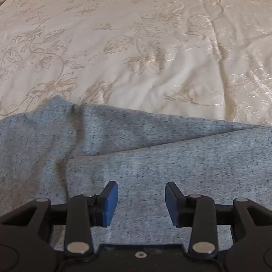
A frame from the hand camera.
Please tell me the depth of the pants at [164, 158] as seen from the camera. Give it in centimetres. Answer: 24 cm
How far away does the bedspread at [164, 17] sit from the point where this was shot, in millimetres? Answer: 425 mm
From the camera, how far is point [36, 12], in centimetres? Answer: 58 cm
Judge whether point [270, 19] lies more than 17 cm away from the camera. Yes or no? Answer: yes
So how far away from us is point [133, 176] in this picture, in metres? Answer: 0.23 m
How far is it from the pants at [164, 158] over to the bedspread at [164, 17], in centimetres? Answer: 35 cm
